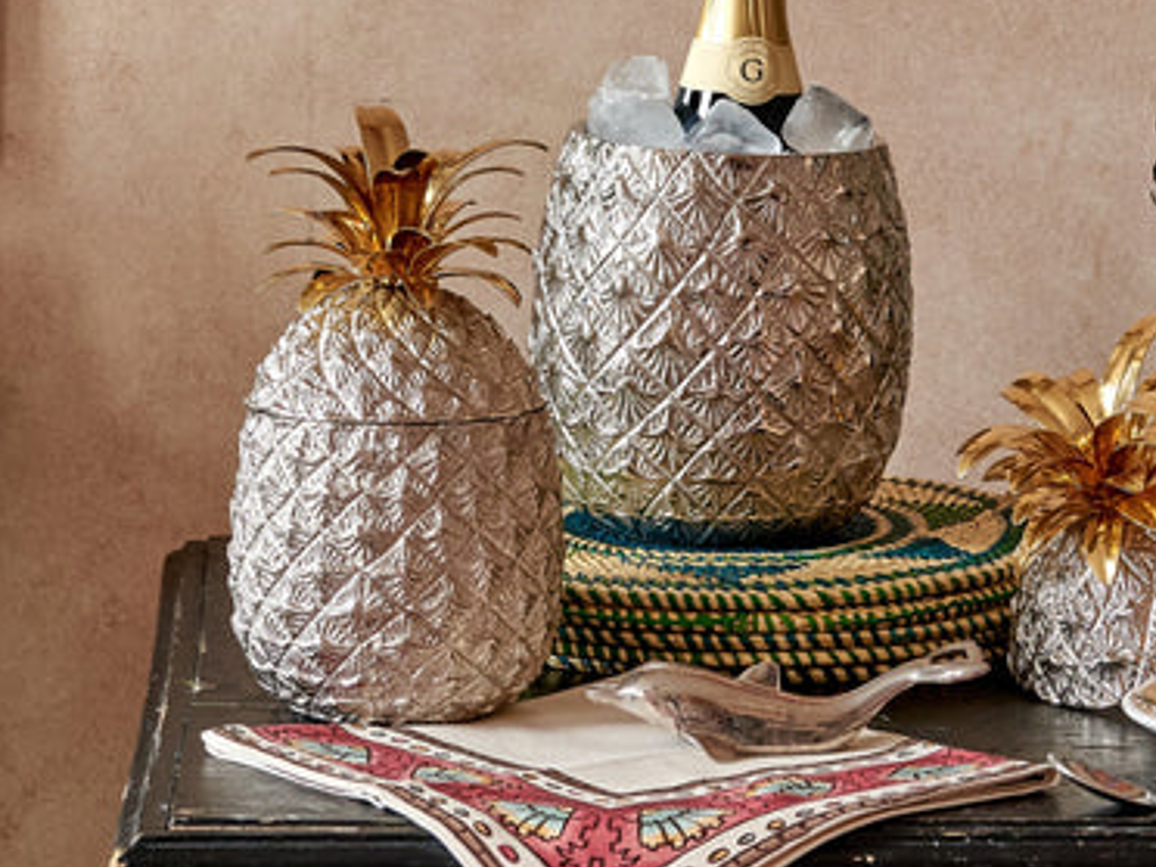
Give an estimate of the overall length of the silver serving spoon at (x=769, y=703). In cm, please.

18 cm

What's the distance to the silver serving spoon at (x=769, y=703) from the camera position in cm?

172 cm

